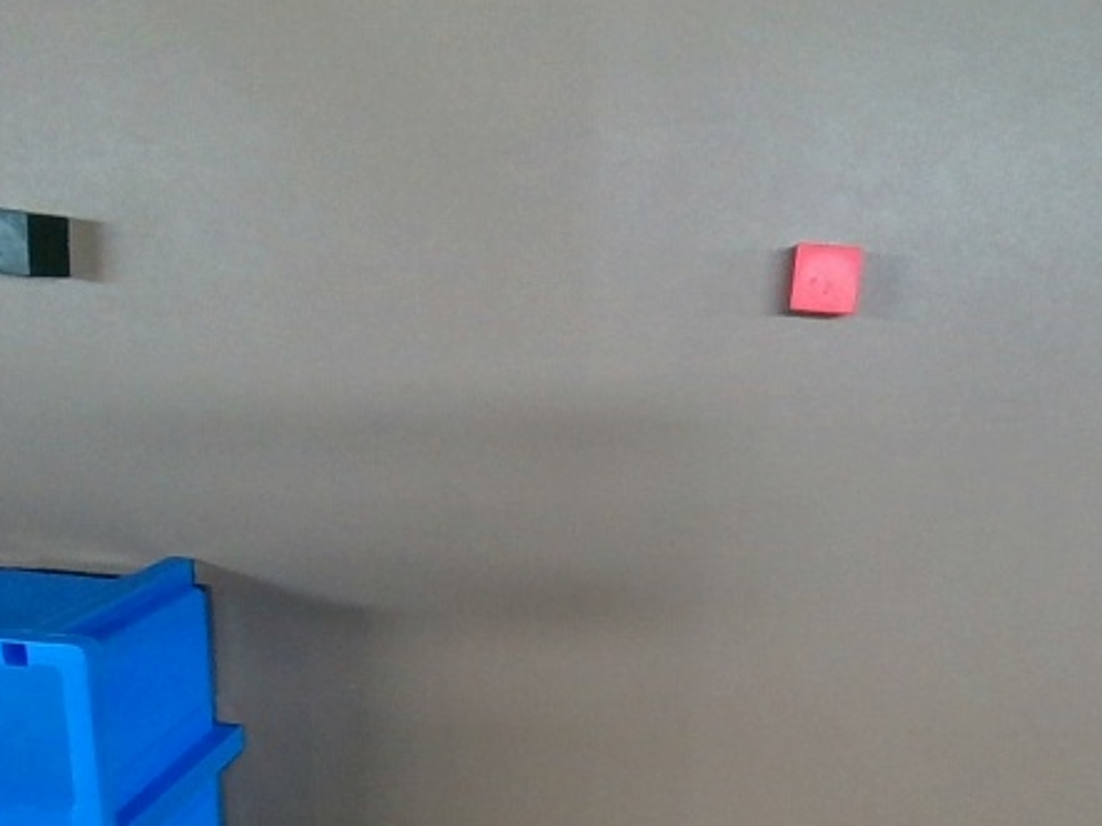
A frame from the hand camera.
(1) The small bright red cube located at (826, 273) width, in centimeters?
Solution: 3.5 cm
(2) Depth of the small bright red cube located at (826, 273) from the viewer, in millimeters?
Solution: 520 mm
